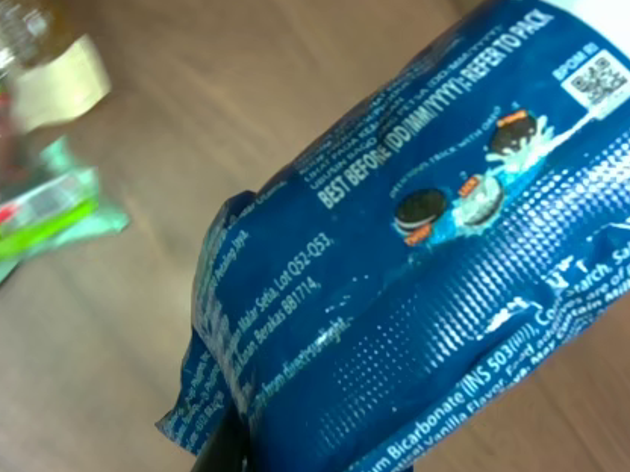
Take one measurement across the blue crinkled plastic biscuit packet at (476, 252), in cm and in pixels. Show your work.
Real span ≈ 4.7 cm
Opposite edges: (348, 112), (561, 345)
Apparent span = √((561 − 348)² + (345 − 112)²) = 316 px
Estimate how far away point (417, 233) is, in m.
0.068
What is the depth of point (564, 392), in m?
0.502
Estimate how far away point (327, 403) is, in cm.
6.7
